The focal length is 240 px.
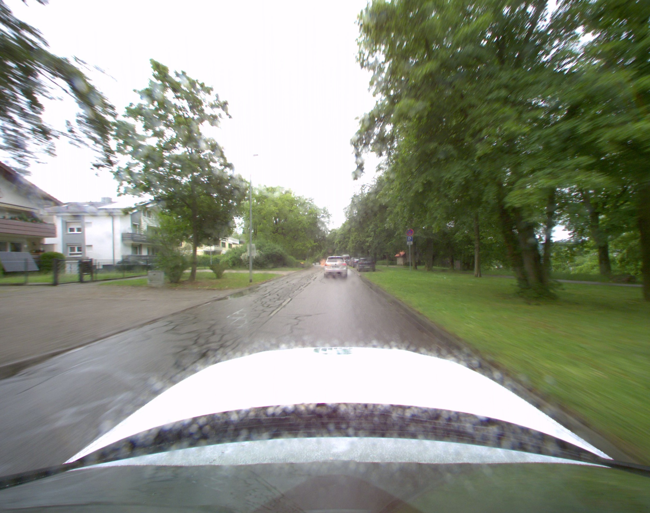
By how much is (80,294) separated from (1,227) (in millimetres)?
18735

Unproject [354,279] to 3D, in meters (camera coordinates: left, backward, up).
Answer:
(-1.74, -16.78, -1.66)

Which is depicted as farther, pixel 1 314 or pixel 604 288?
pixel 604 288

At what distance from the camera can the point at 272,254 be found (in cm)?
3332

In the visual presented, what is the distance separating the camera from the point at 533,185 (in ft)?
18.0

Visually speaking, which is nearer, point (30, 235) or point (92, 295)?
point (92, 295)

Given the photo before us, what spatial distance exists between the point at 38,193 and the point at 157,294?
2355 centimetres

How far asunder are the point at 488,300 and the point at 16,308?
14.6m

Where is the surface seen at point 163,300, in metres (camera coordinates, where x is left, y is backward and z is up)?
(6.49, -9.53, -1.78)

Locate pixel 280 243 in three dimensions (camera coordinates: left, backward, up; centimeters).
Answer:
(799, -4008, 185)

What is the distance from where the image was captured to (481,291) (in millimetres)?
10172

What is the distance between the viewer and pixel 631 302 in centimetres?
851

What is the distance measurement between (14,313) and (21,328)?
2038mm

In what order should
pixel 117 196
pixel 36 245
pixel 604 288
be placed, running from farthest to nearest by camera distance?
pixel 36 245 > pixel 117 196 > pixel 604 288

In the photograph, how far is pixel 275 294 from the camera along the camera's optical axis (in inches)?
428

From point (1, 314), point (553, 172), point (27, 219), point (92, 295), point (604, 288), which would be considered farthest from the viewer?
point (27, 219)

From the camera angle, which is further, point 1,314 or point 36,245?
point 36,245

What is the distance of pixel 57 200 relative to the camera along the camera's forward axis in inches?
943

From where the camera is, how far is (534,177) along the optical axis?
5601mm

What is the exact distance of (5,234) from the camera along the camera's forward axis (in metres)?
20.0

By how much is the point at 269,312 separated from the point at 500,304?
6628 mm

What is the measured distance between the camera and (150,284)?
43.0ft

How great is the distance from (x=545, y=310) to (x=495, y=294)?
9.33 ft
